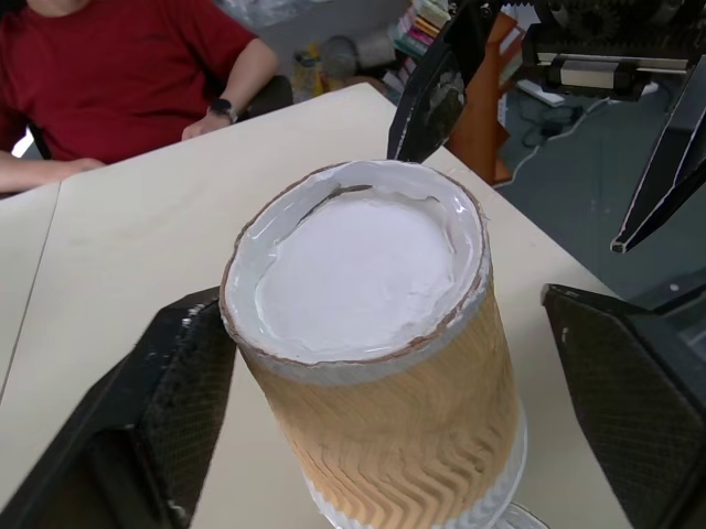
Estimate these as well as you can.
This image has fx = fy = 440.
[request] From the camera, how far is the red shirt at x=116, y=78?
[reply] Looking through the camera, the red shirt at x=116, y=78 is about 81.9 cm away.
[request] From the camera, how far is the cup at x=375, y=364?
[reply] Looking through the camera, the cup at x=375, y=364 is about 6.5 cm away.
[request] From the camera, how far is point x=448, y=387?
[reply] Looking through the camera, point x=448, y=387 is about 7.2 cm away.
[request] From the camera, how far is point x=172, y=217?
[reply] Looking through the camera, point x=172, y=217 is about 41.6 cm away.
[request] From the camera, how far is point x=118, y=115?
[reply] Looking through the camera, point x=118, y=115 is about 83.0 cm away.
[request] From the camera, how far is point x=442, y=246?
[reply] Looking through the camera, point x=442, y=246 is about 8.2 cm away.
